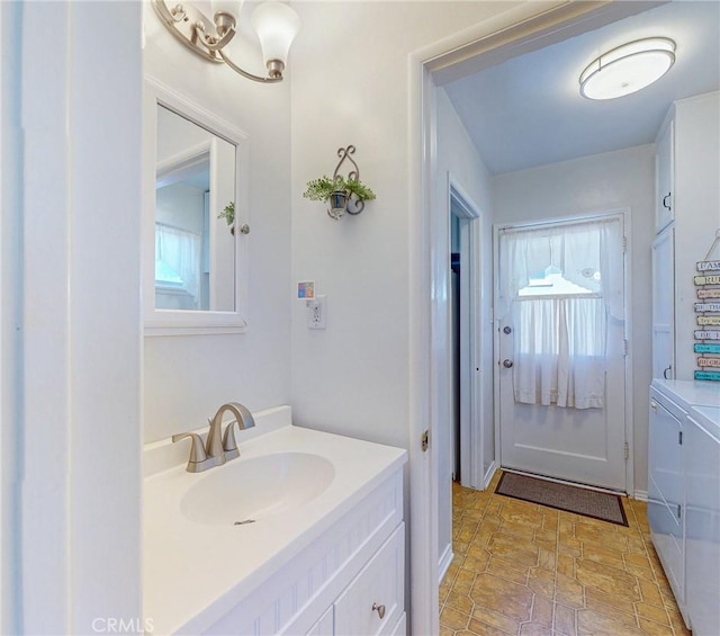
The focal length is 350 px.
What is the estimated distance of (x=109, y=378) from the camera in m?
0.29

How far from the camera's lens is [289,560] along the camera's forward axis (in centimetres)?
64

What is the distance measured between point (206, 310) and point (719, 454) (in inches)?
67.0

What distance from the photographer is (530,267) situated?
2877 millimetres

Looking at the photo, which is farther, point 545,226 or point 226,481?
point 545,226

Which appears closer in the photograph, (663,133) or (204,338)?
(204,338)

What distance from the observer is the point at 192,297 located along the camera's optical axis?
1.08 m

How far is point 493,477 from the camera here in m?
2.79

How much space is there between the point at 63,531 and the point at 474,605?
6.07ft

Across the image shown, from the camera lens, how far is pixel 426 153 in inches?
45.6

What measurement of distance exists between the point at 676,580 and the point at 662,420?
2.23ft

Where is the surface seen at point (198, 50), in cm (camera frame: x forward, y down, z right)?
(106, -81, -49)

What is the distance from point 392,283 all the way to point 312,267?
0.35 m

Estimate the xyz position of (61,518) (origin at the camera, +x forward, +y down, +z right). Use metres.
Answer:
(0.26, 0.15, -0.22)

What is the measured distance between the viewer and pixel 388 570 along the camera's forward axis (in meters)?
0.99

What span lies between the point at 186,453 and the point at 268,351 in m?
0.43

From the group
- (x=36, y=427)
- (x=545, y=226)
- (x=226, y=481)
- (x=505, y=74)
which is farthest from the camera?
(x=545, y=226)

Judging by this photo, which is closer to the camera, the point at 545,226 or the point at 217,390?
the point at 217,390

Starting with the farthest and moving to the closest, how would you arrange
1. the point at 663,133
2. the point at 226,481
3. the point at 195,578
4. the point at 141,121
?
1. the point at 663,133
2. the point at 226,481
3. the point at 195,578
4. the point at 141,121

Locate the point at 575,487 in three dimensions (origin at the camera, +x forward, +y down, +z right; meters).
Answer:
(2.62, 1.28, 1.62)

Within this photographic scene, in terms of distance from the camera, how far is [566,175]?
2707 millimetres

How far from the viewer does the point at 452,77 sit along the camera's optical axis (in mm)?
1170

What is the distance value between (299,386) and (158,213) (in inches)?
30.2
